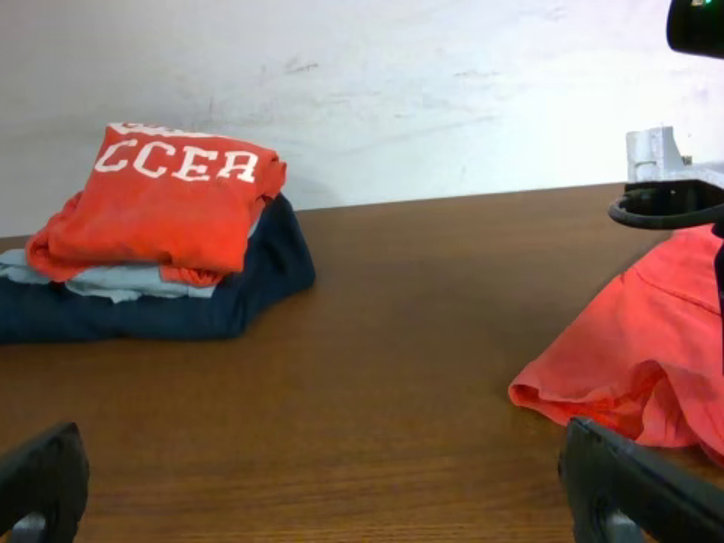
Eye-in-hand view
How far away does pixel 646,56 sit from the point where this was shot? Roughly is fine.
~0.56 metres
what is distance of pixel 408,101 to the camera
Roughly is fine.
~0.57 metres
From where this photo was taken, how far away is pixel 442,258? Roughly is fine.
~0.50 metres
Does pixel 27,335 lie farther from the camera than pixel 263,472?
Yes
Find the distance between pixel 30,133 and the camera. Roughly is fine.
~0.57 metres
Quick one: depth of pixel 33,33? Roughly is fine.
~0.51 metres
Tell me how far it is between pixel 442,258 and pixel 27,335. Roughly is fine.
~0.38 metres
